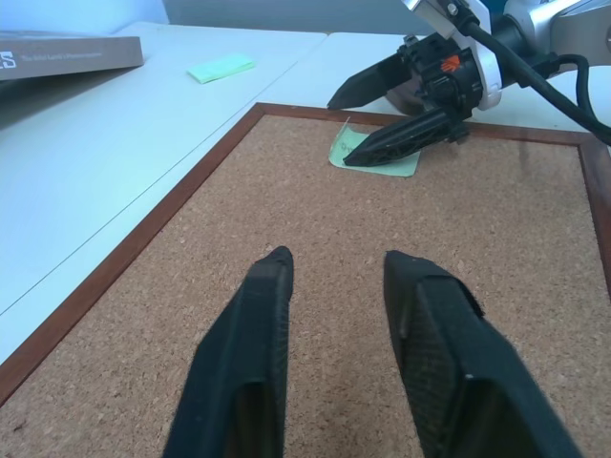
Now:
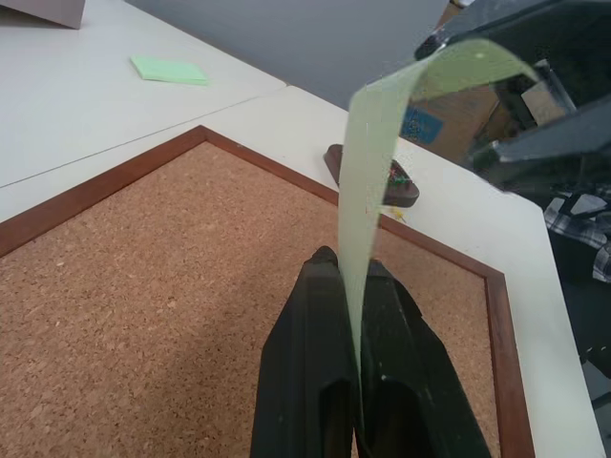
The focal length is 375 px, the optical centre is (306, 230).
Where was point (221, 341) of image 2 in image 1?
[314, 265]
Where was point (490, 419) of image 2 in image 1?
[594, 274]
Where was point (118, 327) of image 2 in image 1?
[234, 274]
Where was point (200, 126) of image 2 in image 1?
[257, 103]
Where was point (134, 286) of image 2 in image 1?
[237, 243]
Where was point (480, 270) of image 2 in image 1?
[571, 139]
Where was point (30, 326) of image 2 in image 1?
[176, 286]
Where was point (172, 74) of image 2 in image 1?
[224, 69]
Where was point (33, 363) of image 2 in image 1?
[186, 308]
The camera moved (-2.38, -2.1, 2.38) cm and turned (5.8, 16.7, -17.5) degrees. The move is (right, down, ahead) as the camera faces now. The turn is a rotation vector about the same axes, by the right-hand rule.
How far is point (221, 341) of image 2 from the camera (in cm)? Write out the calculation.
Match in image 1: (314, 265)
Lens distortion: small
Corrected for the turn = (314, 265) rotated by (-5.8, -16.7, 17.5) degrees = (185, 289)
Disparity in y = 289 - 341 = -52 px
Pixels from centre = 289 - 230 = 59 px
Depth = (focal length * move down - pixels from centre * move ahead) / disparity = (375 * (-2.1) - 59 * 2.38) / (-52) = (-787.5 - 140.42) / (-52) = -927.92 / (-52) = 17.8 cm
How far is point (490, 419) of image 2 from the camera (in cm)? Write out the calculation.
Match in image 1: (594, 274)
Lens distortion: small
Corrected for the turn = (594, 274) rotated by (-5.8, -16.7, 17.5) degrees = (428, 363)
Disparity in x = 428 - 490 = -62 px
Pixels from centre = 428 - 306 = 122 px
Depth = (focal length * move right - pixels from centre * move ahead) / disparity = (375 * (-2.38) - 122 * 2.38) / (-62) = (-892.5 - 290.36) / (-62) = -1182.86 / (-62) = 19.1 cm
